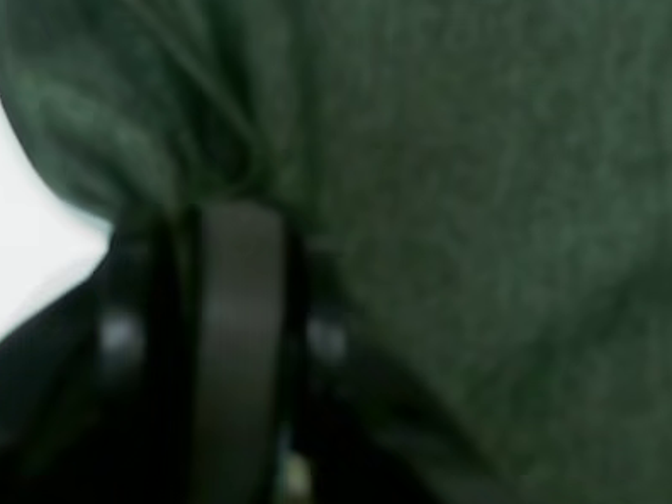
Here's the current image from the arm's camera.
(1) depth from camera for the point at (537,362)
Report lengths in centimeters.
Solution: 13.8 cm
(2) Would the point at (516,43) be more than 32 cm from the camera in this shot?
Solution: No
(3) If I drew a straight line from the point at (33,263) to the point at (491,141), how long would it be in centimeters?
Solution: 7.1 cm
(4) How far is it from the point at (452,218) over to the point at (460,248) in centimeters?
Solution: 0.5 cm
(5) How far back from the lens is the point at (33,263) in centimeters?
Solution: 11.9 cm
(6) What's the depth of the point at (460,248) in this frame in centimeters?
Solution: 13.9 cm
